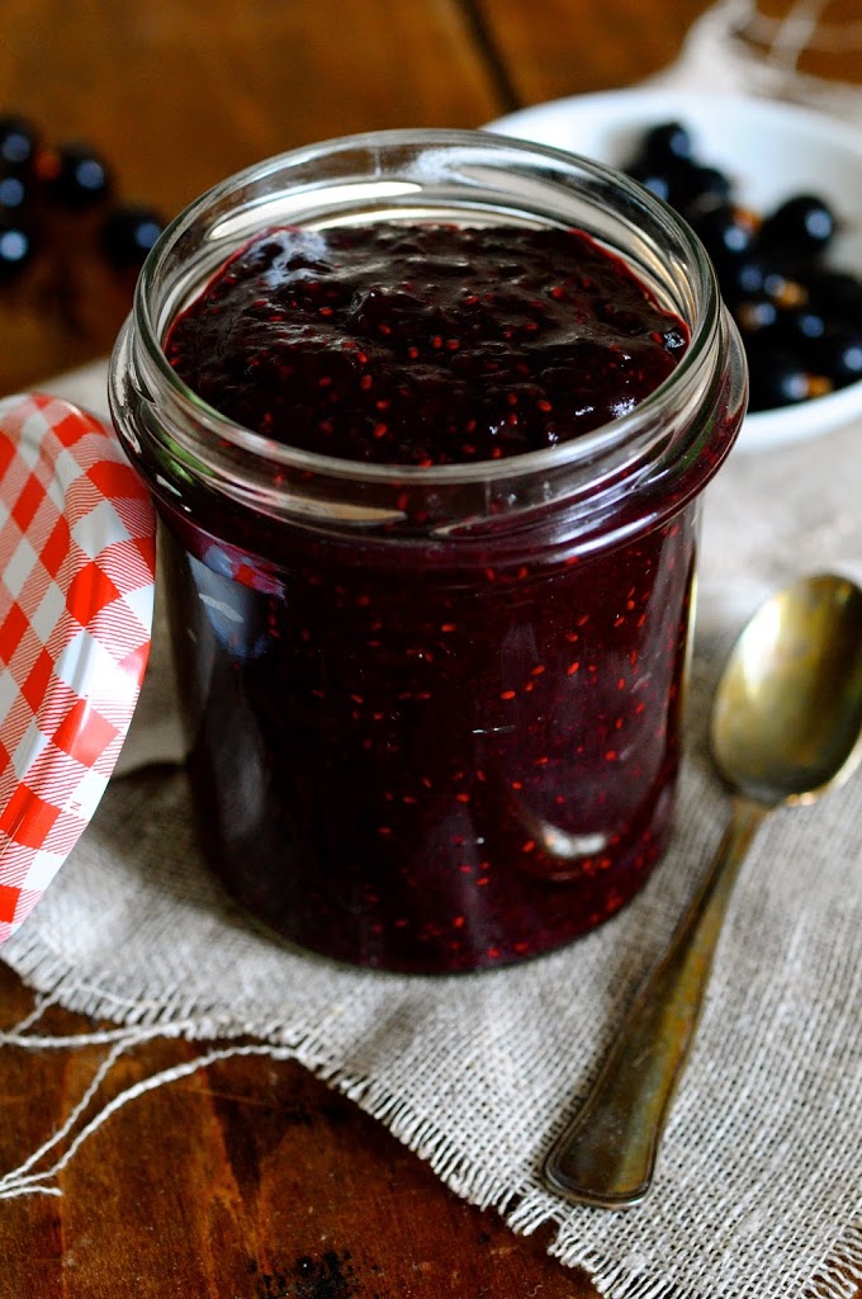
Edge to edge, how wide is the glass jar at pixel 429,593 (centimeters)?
around 6.9 centimeters
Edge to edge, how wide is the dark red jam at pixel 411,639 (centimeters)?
around 6.7 centimeters
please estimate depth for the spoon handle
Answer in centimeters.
around 31.6 centimeters
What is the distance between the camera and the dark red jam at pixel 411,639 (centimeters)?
around 28.3 centimeters
